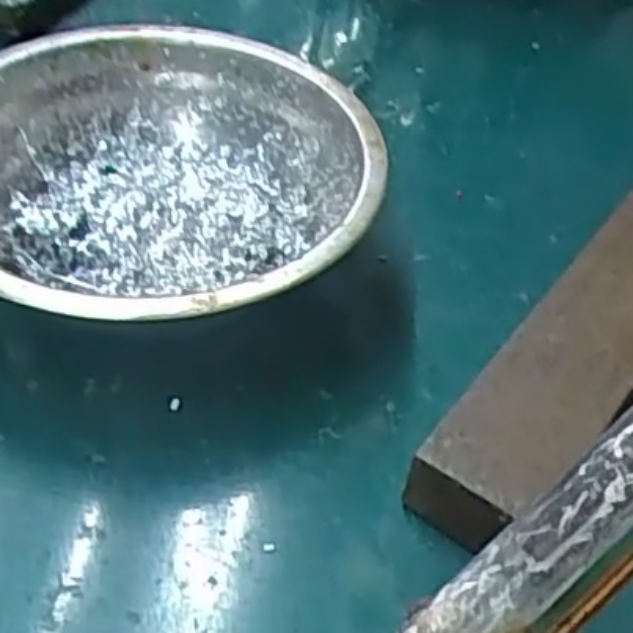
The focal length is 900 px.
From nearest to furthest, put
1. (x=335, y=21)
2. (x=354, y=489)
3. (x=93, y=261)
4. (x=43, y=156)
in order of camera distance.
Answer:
1. (x=354, y=489)
2. (x=93, y=261)
3. (x=43, y=156)
4. (x=335, y=21)

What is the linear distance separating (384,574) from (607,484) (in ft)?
0.234

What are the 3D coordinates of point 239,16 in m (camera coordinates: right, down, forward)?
(-0.034, -0.132, 0.388)

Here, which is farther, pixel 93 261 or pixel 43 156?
pixel 43 156

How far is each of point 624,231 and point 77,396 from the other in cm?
16.1

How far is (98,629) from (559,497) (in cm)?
10.0

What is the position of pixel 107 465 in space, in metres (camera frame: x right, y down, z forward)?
(-0.050, 0.036, 0.216)

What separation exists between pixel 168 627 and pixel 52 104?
16.7 centimetres

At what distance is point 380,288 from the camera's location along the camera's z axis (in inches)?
10.39

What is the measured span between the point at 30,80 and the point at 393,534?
0.173 meters

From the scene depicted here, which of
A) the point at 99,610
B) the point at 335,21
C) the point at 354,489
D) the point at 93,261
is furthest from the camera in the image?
the point at 335,21

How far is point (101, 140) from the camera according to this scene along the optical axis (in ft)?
0.945

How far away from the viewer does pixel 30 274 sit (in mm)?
250

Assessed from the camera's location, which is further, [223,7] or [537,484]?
[223,7]

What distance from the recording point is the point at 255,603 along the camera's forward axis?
0.194 m

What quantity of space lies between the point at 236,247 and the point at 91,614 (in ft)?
0.359

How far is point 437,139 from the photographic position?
31.9 centimetres

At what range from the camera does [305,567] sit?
200 mm

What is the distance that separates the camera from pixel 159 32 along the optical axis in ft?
0.920

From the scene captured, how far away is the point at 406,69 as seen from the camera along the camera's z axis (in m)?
0.352

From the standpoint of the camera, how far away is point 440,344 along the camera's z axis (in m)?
0.253

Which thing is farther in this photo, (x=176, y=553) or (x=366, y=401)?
(x=366, y=401)

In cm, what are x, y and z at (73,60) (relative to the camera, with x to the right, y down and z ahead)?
(-7.6, -8.0, 27.6)
